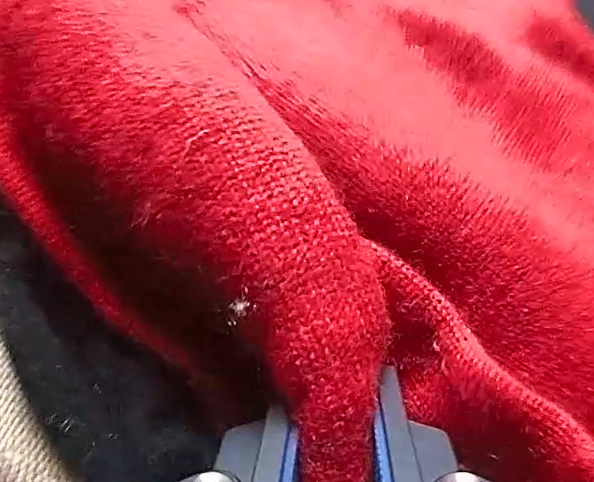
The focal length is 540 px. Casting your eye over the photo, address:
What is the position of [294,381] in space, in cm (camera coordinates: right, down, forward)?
(-0.1, 2.6, 10.0)

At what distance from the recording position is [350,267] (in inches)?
4.17

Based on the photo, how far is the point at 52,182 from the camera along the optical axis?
0.118 meters

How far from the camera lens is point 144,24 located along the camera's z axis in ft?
0.379

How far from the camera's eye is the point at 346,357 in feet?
0.330

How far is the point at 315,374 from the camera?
0.325 ft

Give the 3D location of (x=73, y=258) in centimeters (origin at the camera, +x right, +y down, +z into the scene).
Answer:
(-5.3, 0.4, 12.1)

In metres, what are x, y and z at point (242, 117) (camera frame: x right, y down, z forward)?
(-0.011, -0.025, 0.107)

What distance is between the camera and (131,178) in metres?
0.105

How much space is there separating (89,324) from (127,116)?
5.5 centimetres

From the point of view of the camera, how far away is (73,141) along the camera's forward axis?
110mm

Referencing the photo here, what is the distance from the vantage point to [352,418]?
9.9 centimetres

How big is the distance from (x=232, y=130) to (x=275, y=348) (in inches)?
1.69

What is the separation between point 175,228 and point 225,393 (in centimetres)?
4.0

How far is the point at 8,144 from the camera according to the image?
0.399ft
